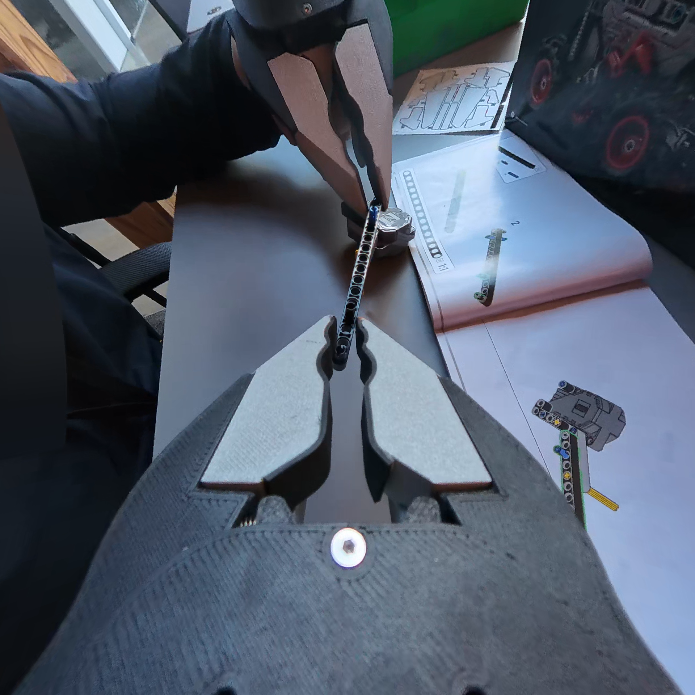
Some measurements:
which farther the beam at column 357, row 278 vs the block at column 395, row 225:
The block
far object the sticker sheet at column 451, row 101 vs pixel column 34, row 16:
Pixel column 34, row 16
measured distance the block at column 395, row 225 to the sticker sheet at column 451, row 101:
21.2cm
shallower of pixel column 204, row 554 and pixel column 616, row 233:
Pixel column 204, row 554
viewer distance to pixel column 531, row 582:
4.6cm
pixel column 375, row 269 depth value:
23.8cm
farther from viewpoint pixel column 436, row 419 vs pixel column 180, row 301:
Pixel column 180, row 301
